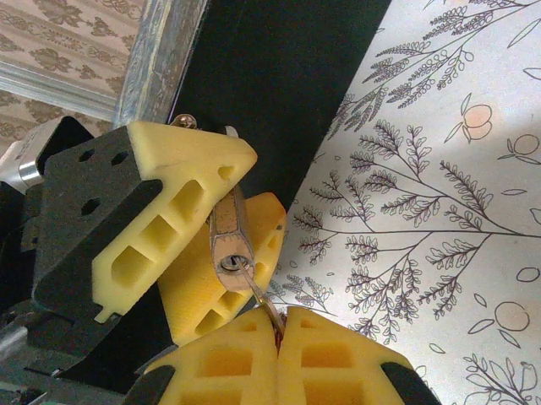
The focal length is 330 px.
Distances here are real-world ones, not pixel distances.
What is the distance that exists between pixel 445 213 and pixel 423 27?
8.6 centimetres

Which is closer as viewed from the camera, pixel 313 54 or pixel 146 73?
pixel 313 54

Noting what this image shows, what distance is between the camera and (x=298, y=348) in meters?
0.07

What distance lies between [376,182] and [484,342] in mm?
74

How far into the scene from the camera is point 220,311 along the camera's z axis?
0.12 metres

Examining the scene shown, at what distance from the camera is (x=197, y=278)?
0.12 meters

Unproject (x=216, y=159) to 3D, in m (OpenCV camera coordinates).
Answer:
(-0.016, -0.012, 0.097)

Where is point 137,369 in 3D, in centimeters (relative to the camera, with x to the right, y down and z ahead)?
(-4.5, 5.5, 10.8)

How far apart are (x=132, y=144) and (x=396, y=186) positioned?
0.11 metres

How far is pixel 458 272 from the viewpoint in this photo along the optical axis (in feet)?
0.38

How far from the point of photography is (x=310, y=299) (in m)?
0.17

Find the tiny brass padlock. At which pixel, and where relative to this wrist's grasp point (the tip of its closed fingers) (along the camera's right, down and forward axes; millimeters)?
(226, 229), offset (-14, -28, -1)

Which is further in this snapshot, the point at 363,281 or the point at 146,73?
the point at 146,73

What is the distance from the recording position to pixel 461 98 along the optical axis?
0.13 m

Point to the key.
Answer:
(258, 291)

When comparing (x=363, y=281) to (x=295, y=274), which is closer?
(x=363, y=281)

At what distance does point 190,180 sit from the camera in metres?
0.10

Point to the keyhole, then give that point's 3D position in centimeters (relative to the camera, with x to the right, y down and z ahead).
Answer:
(230,263), at (-1.3, 1.8, 9.8)

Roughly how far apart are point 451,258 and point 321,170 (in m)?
0.08

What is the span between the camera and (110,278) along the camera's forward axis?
8.3cm
